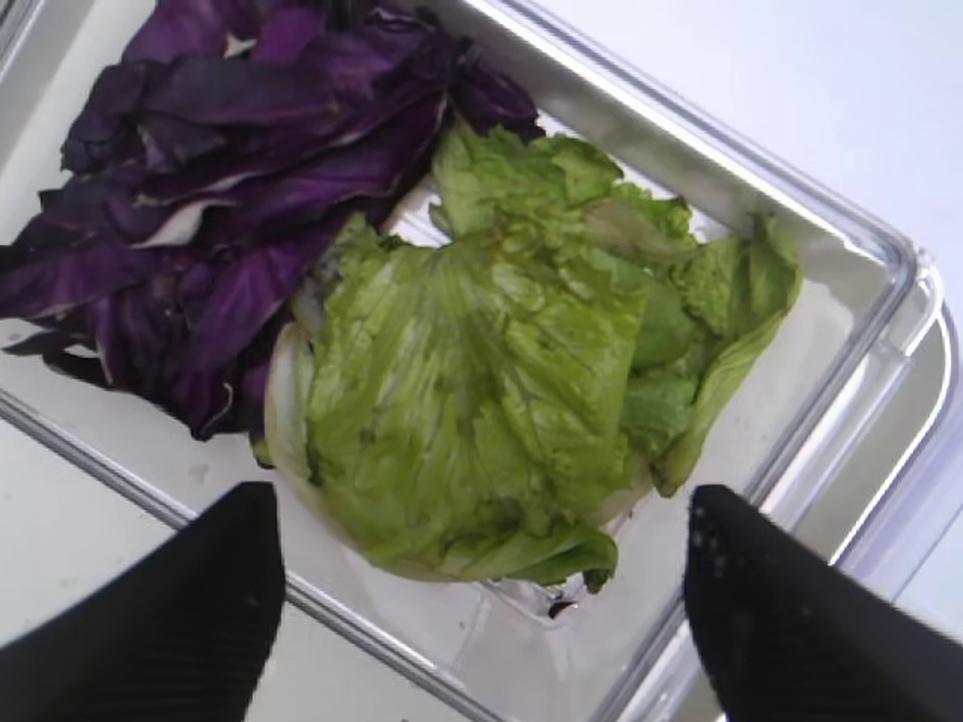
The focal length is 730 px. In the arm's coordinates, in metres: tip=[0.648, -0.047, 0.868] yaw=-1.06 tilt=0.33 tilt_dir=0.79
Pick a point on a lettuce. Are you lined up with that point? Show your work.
Lettuce: pixel (497, 391)
Going straight down, the gripper lands at: (505, 456)
Error right in the image ≈ -0.001 m
Error up in the image ≈ 0.016 m
Image right, in the arm's axes = (cos(yaw), sin(yaw)) = (cos(-1.06), sin(-1.06)) = (0.489, -0.872)
Image up, in the arm's axes = (-sin(yaw), cos(yaw)) = (0.872, 0.489)
Move = error right × image right + error up × image up = -0.001 × (0.489, -0.872) + 0.016 × (0.872, 0.489) = (0.013, 0.009) m
Target = tip + move = (0.648, -0.047) + (0.013, 0.009) = (0.661, -0.038) m
Distance to move = √(0.013² + 0.009²) = 0.016 m
Lined up (within 0.02 m)? 0.016 < 0.02, so yes
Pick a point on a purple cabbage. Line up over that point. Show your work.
Purple cabbage: pixel (227, 179)
Going straight down, the gripper lands at: (505, 456)
Error right in the image ≈ -0.067 m
Error up in the image ≈ 0.066 m
Image right, in the arm's axes = (cos(yaw), sin(yaw)) = (cos(-1.06), sin(-1.06)) = (0.489, -0.872)
Image up, in the arm's axes = (-sin(yaw), cos(yaw)) = (0.872, 0.489)
Move = error right × image right + error up × image up = -0.067 × (0.489, -0.872) + 0.066 × (0.872, 0.489) = (0.025, 0.091) m
Target = tip + move = (0.648, -0.047) + (0.025, 0.091) = (0.673, 0.044) m
Distance to move = √(0.025² + 0.091²) = 0.094 m
Lined up to begin with (within 0.02 m)? 0.094 ≥ 0.02, so no
